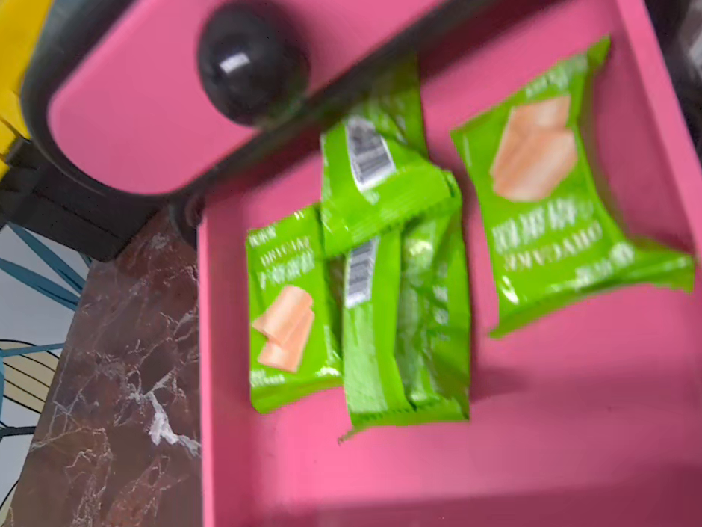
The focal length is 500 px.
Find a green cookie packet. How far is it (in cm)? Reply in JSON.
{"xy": [559, 246], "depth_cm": 14.2}
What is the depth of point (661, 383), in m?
0.136
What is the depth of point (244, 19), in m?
0.124
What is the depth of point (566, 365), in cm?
15.1
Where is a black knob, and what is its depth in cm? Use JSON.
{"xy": [251, 50], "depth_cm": 12.4}
